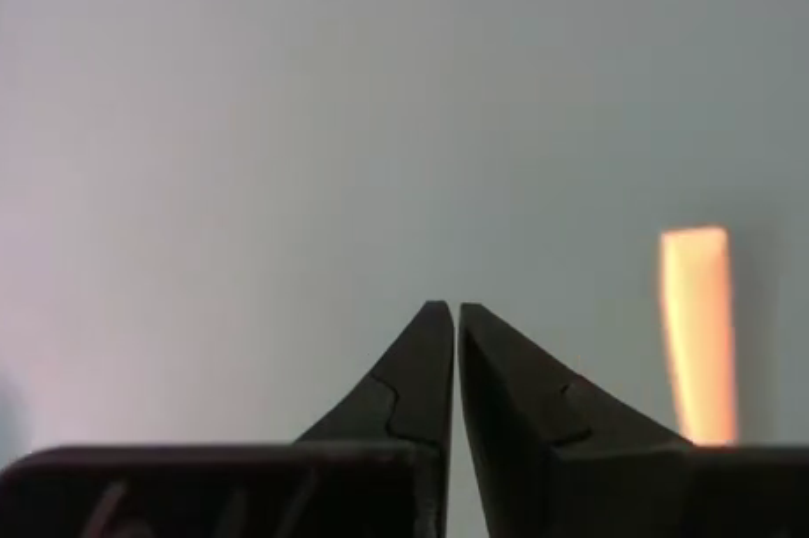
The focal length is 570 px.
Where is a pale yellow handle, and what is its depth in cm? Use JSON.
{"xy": [697, 294], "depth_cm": 19.4}
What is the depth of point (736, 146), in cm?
18.7
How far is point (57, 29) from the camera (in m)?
0.261
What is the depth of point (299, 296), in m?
0.239
